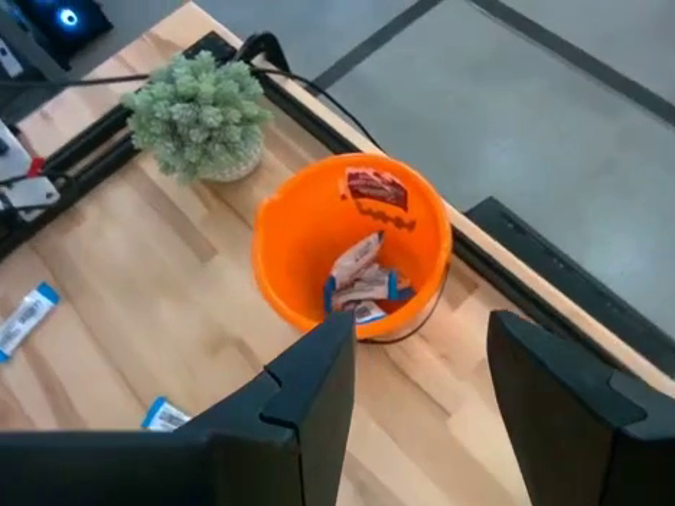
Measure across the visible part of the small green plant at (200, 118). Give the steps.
Real span ≈ 13.8 cm
Opposite edges: (133, 138), (256, 102)
Span in pixels = √((256 − 133)² + (138 − 102)²) = 128 px
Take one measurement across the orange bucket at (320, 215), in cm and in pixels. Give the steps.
Real span ≈ 16.9 cm
Opposite edges: (256, 232), (449, 256)
Span in pixels = √((449 − 256)² + (256 − 232)²) = 194 px
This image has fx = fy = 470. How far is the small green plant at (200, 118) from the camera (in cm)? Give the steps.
Depth = focal length × real span ÷ span in pixels = 470 × 13.8 ÷ 128 = 50.7 cm
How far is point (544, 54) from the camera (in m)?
1.72
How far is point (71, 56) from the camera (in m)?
2.02
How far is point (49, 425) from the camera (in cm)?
49.9
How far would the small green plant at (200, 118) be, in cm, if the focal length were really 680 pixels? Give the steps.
Depth = focal length × real span ÷ span in pixels = 680 × 13.8 ÷ 128 = 73.3 cm
